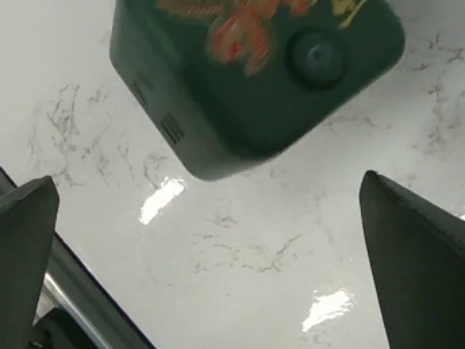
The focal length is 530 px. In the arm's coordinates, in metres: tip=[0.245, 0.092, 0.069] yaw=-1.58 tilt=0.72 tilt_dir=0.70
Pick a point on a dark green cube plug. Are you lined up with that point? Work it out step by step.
Dark green cube plug: at (257, 29)
Spot straight below the gripper: (287, 125)
Error right in the picture ≈ 0.017 m (measured in the arm's xy plane; from this camera angle, the point appears left of the landing spot)
Error up in the picture ≈ 0.047 m
Picture right, in the arm's axes = (cos(yaw), sin(yaw)) = (cos(-1.58), sin(-1.58)) = (-0.009, -1.000)
Picture up, in the arm's axes = (-sin(yaw), cos(yaw)) = (1.000, -0.009)
Move = error right × picture right + error up × picture up = 0.017 × (-0.009, -1.000) + 0.047 × (1.000, -0.009) = (0.047, -0.017) m
New position = tip + move = (0.245, 0.092) + (0.047, -0.017) = (0.292, 0.075) m
Distance to move = √(0.047² + (-0.017)²) = 0.050 m
Lined up (within 0.02 m)? 0.050 ≥ 0.02, so no
